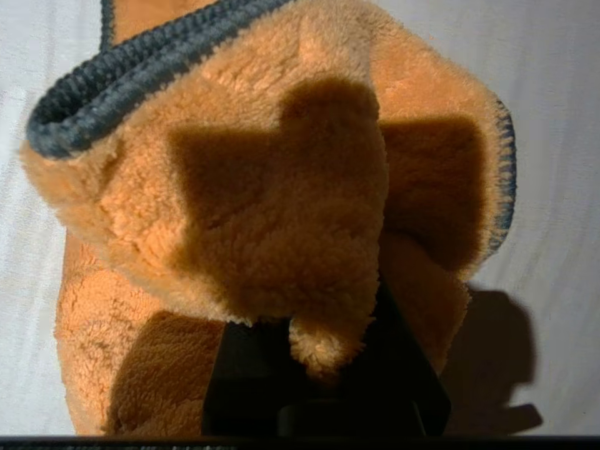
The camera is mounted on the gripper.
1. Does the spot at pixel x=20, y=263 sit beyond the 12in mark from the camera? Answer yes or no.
No
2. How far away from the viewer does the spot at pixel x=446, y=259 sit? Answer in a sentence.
In this image, the depth of the spot at pixel x=446, y=259 is roughly 5.0in.
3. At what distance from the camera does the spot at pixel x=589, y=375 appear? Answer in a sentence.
The spot at pixel x=589, y=375 sits 6.2in from the camera.
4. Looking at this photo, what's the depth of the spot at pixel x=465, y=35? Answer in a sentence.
The photo places the spot at pixel x=465, y=35 at a depth of 5.6in.
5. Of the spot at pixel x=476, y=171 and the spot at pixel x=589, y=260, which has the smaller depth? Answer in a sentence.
Between the spot at pixel x=589, y=260 and the spot at pixel x=476, y=171, the nearer to the camera turns out to be the spot at pixel x=476, y=171.
